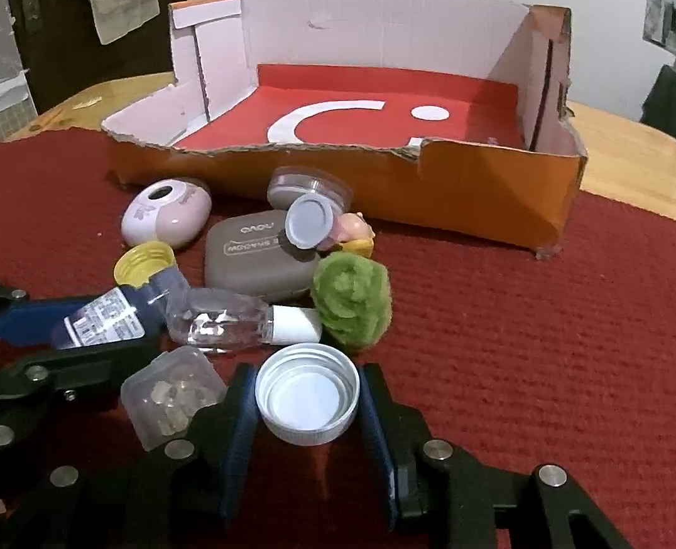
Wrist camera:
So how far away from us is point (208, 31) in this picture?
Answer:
0.278 m.
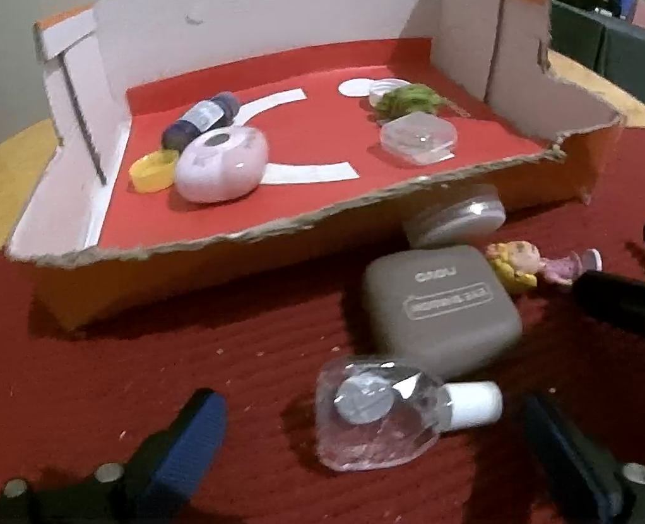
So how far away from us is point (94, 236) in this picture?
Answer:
0.176 m.
